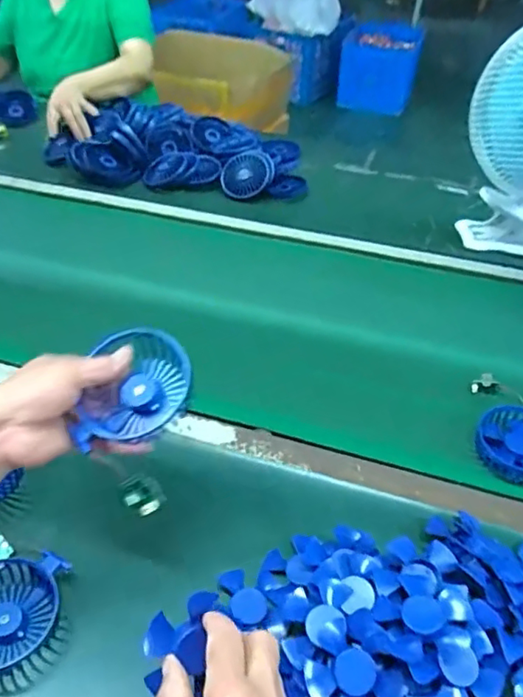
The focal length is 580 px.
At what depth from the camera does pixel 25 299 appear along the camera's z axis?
0.806m

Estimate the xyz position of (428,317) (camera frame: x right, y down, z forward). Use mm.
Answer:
(231, -43, 807)

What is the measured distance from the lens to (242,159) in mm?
1025

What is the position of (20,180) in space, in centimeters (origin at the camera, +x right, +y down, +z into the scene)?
(-43.1, -29.9, 102.3)

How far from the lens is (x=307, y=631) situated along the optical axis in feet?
1.440

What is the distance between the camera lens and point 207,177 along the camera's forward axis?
3.364ft

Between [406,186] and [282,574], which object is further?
[406,186]

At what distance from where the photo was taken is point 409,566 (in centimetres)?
48.4

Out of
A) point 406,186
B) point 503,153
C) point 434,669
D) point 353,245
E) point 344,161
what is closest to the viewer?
point 434,669

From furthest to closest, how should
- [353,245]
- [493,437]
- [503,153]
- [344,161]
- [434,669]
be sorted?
[344,161] > [353,245] > [503,153] > [493,437] > [434,669]

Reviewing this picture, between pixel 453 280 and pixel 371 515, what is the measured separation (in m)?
0.443

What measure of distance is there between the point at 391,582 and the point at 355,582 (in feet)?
0.097

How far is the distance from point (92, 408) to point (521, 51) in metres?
0.712

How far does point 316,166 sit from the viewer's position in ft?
3.761

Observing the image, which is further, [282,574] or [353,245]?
[353,245]

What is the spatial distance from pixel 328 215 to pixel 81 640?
0.806 metres

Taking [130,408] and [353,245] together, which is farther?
[353,245]

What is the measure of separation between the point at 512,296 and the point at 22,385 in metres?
0.695

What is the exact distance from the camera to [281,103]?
1.798 meters

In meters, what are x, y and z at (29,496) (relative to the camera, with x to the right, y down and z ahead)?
(-0.227, 0.144, 0.550)

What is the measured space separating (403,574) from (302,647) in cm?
10.2

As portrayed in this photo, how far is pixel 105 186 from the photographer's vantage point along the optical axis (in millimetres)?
1024

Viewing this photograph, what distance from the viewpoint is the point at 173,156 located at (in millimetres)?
1040
